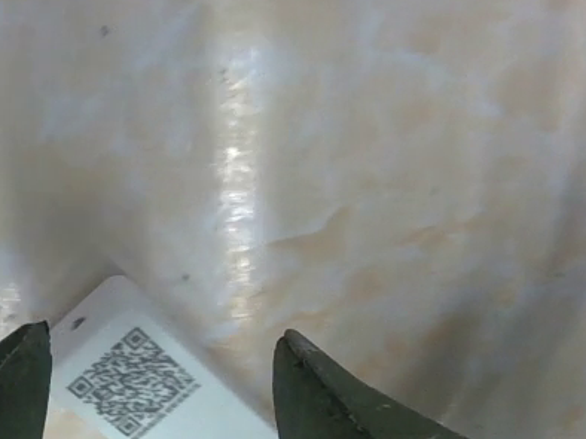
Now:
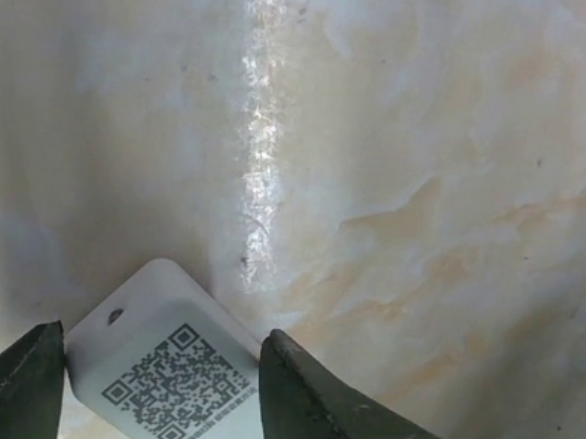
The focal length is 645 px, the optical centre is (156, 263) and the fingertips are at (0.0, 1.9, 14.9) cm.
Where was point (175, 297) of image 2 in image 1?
[129, 307]
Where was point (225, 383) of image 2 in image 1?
[172, 379]
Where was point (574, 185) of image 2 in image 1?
[467, 209]
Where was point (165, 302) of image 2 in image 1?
[121, 311]
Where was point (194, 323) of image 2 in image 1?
[144, 327]
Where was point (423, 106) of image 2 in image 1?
[330, 147]
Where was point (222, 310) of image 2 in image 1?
[170, 318]
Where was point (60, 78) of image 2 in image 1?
[25, 128]
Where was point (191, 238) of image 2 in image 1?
[140, 259]
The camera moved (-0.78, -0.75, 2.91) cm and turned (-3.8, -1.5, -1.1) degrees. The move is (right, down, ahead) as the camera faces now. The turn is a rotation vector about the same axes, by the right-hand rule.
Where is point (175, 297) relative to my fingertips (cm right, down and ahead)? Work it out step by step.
Same point in image 1: (129, 307)
Lens distortion: small
With the camera's turn undone = (129, 307) rotated by (3.8, 1.5, 1.1) degrees = (146, 264)
Disparity in y = 264 - 297 = -33 px
Pixels from centre = 264 - 263 = 1 px
Depth = (focal length · move down - pixels from centre · move ahead) / disparity = (645 · (-0.75) - 1 · 2.91) / (-33) = (-483.75 - 2.91) / (-33) = -486.66 / (-33) = 14.7 cm
Right of the camera = (x - centre x) · depth / focal length = (175 - 156) · 14.7 / 645 = 0.4 cm
Down from the camera = (y - centre y) · depth / focal length = (297 - 263) · 14.7 / 645 = 0.8 cm
From the fingertips = (right, down, depth) - fingertips = (0.4, 0.8, 14.7) - (0.0, 1.9, 14.9) = (0.4, -1.1, -0.2) cm
Between the fingers? maybe
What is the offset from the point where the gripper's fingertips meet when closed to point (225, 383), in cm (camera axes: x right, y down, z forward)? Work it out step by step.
Same point in image 1: (172, 379)
Lens distortion: small
With the camera's turn undone = (172, 379) rotated by (3.8, 1.5, 1.1) degrees = (187, 336)
Disparity in y = 336 - 383 = -47 px
Pixels from centre = 336 - 263 = 73 px
Depth = (focal length · move down - pixels from centre · move ahead) / disparity = (645 · (-0.75) - 73 · 2.91) / (-47) = (-483.75 - 212.43) / (-47) = -696.18 / (-47) = 14.8 cm
Right of the camera = (x - centre x) · depth / focal length = (225 - 156) · 14.8 / 645 = 1.6 cm
Down from the camera = (y - centre y) · depth / focal length = (383 - 263) · 14.8 / 645 = 2.8 cm
From the fingertips = (right, down, depth) - fingertips = (1.6, 2.8, 14.8) - (0.0, 1.9, 14.9) = (1.6, 0.9, -0.1) cm
Between the fingers? yes
